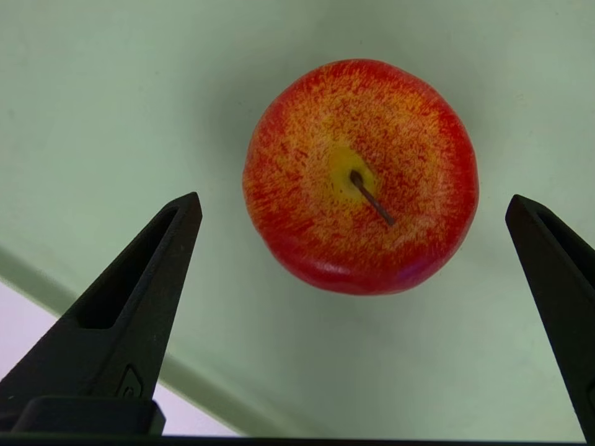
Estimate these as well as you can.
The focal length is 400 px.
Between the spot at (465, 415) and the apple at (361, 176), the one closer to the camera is the apple at (361, 176).
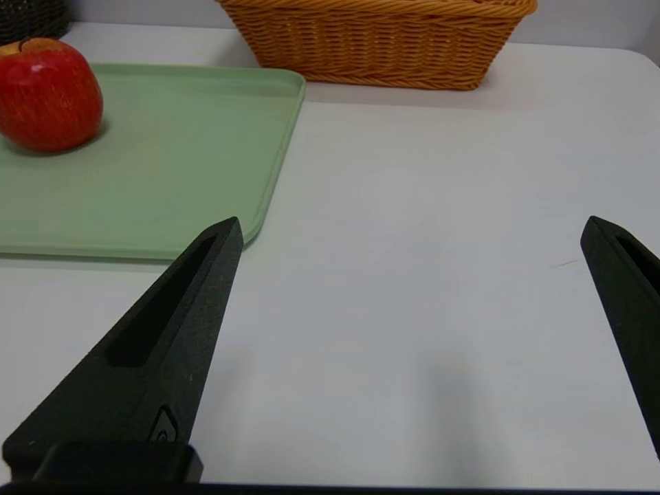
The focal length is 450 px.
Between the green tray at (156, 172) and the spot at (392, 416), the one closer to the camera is the spot at (392, 416).
